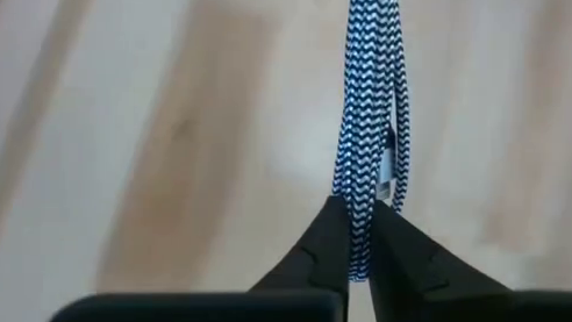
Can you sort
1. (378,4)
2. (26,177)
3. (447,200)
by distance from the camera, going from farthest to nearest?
(447,200)
(26,177)
(378,4)

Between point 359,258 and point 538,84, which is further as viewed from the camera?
point 538,84

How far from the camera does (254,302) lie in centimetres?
3.6

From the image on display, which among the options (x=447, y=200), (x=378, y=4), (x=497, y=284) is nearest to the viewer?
(x=497, y=284)

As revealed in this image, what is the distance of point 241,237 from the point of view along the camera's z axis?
16.9cm

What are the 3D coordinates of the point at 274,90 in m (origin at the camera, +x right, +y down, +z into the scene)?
(-0.005, -0.032, 0.170)

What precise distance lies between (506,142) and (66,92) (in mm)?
208

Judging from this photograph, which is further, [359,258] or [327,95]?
[327,95]

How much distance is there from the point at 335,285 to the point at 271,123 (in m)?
0.116

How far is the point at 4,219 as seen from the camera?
154mm

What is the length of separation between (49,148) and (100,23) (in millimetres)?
54

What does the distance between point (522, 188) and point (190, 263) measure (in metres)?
0.173

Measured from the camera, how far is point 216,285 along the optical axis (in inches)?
6.60

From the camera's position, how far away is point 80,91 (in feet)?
0.515

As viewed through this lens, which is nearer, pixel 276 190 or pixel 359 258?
pixel 359 258

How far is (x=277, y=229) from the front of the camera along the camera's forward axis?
0.171 meters

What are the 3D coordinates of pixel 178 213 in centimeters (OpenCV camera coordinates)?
(-4.5, 2.2, 16.4)

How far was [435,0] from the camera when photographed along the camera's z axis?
181 millimetres

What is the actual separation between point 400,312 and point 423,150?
0.128 meters

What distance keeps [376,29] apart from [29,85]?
0.138 m

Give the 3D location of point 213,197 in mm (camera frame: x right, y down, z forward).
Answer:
(-31, 15, 167)

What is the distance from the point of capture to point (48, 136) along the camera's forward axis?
0.511ft

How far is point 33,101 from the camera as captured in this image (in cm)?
15.4
